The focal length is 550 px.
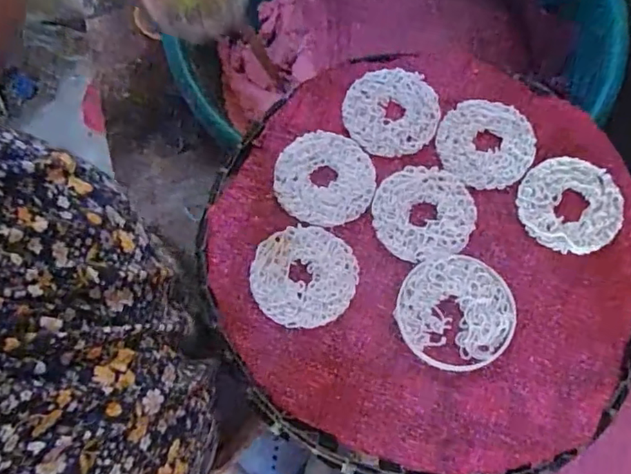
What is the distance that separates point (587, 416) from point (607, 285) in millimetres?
106

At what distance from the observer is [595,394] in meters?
0.39

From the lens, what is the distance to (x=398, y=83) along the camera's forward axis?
48.4 cm

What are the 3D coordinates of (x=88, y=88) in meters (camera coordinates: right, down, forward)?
(-0.277, -0.181, 0.689)

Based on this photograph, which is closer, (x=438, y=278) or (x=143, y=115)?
(x=438, y=278)

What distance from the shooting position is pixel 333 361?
1.339ft

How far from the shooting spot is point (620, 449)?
46.4 centimetres

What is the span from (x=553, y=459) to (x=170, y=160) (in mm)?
513

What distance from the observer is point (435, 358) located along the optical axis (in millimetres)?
405

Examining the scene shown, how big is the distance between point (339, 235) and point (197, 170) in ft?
0.94

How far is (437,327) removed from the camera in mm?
414

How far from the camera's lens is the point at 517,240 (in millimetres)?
442

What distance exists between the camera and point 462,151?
46.4cm

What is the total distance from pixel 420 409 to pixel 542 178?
0.706ft

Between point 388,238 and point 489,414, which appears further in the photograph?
point 388,238

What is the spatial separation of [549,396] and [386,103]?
0.27 metres

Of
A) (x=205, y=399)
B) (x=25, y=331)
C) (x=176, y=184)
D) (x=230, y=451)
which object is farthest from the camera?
(x=176, y=184)

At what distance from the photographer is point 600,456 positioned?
1.518 feet

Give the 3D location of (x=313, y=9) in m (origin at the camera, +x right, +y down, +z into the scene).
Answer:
(-0.002, -0.267, 0.655)

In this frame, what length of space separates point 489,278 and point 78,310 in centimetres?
28.8

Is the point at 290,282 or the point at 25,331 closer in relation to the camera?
the point at 25,331

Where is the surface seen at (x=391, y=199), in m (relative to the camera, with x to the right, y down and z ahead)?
(0.062, -0.031, 0.449)

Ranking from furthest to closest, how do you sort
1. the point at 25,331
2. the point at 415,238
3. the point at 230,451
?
the point at 230,451 → the point at 415,238 → the point at 25,331
